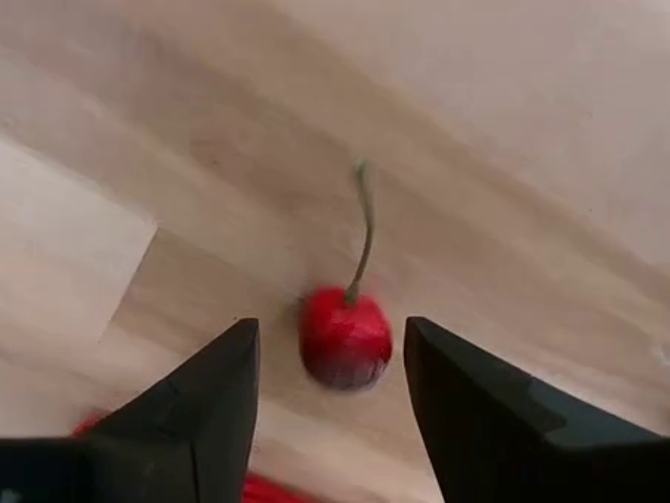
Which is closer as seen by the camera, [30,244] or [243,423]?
[243,423]

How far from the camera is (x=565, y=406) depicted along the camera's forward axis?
6.8cm

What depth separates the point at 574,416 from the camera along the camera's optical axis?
65 mm

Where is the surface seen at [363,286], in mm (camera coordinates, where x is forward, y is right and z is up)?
(116, 6, -8)

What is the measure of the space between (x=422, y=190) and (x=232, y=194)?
0.136ft

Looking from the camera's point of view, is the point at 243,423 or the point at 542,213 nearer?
the point at 243,423

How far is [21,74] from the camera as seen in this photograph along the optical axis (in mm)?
91

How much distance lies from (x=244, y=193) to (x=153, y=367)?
0.056 metres

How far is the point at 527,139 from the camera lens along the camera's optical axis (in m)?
0.103

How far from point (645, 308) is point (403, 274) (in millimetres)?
61

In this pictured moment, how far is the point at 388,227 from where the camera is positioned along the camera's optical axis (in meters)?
0.110

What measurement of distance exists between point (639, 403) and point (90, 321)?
0.148m

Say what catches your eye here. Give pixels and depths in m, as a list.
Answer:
- small red cherry (346, 341): 0.105 m

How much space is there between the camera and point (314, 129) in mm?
100

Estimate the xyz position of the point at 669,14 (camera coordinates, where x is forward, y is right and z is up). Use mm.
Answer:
(94, 62, 44)

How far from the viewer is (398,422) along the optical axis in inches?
5.37

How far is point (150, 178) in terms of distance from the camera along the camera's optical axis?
10.2 cm

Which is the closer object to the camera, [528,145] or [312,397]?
[528,145]
